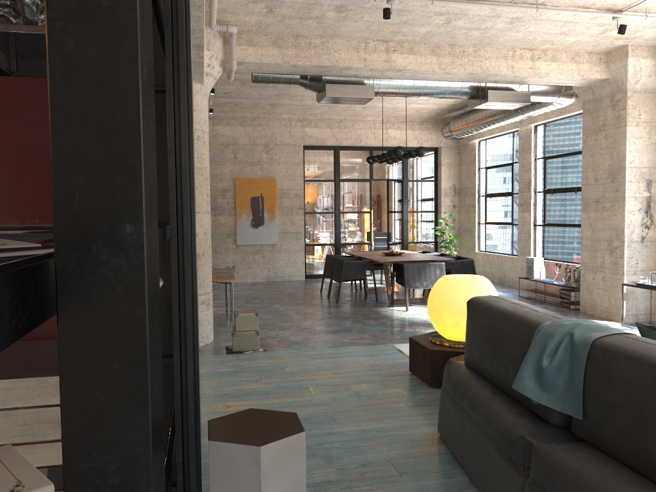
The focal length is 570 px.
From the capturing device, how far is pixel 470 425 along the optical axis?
227 centimetres

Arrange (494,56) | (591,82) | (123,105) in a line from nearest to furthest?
(123,105) < (494,56) < (591,82)

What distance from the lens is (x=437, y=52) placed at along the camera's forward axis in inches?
282

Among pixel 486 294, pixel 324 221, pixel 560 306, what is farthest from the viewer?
pixel 324 221

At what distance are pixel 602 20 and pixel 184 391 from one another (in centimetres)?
678

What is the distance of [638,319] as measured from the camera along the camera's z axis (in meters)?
7.77

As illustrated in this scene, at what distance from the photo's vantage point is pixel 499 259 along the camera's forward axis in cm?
1204

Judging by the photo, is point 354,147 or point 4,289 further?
point 354,147

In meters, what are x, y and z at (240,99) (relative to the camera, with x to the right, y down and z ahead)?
(-1.72, -2.88, 11.19)

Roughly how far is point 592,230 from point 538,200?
8.26 feet

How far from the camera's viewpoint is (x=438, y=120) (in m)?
13.7

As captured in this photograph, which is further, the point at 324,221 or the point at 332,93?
the point at 324,221

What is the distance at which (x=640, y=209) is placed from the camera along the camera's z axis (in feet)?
25.2

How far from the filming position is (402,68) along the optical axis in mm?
7097

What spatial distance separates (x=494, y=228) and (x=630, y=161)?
483 centimetres

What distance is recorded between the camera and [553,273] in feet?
33.4

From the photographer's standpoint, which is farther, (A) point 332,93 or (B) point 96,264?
(A) point 332,93

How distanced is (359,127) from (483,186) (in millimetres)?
3149

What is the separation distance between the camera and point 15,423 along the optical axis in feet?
3.96

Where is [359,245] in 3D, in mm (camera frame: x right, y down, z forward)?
(763, -8, 13674)

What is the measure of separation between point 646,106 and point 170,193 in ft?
26.6

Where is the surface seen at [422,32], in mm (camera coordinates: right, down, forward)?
(1124, -2534, 6759)

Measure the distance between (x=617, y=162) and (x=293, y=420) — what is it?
7274mm
